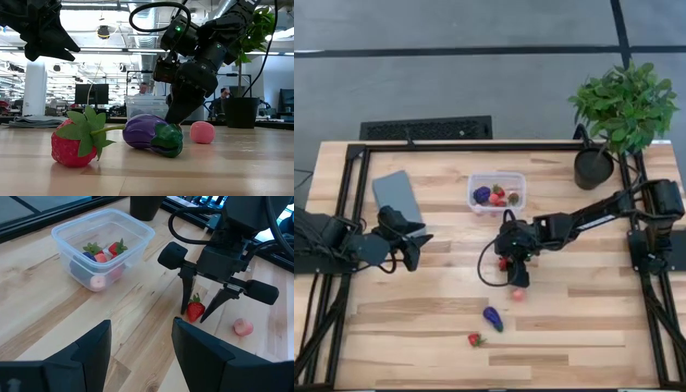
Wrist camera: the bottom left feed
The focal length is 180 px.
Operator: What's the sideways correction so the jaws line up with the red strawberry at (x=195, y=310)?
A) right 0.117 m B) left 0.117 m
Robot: A
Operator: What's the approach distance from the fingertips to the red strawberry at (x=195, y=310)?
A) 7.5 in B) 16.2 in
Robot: A
